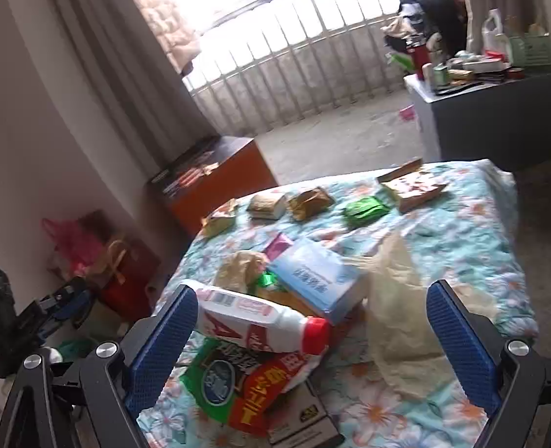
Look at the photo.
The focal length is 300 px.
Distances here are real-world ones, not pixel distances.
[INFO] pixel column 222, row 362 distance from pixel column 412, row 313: 0.23 metres.
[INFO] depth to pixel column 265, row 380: 0.29 metres.
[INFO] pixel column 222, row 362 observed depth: 0.33 metres.
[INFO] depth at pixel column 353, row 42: 1.90 metres.
